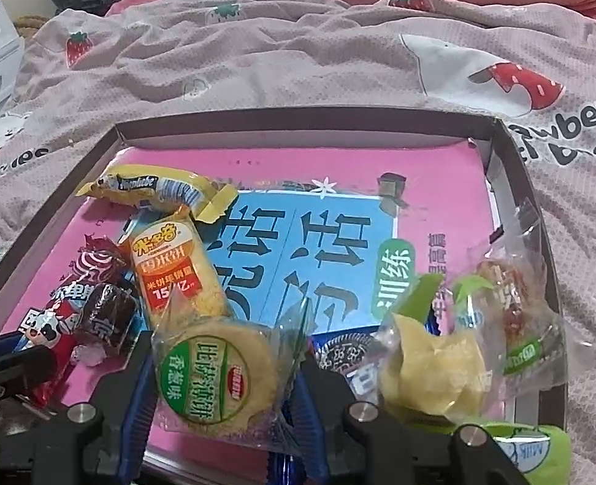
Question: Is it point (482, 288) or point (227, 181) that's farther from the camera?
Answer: That's point (227, 181).

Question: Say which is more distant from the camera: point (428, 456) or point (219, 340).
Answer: Point (219, 340), I'd say.

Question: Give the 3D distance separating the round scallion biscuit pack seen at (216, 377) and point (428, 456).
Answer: roughly 6 cm

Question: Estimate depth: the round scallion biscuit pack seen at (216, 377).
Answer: Maybe 10 cm.

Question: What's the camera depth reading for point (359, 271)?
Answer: I'd estimate 19 cm.

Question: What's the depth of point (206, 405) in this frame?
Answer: Close to 9 cm.

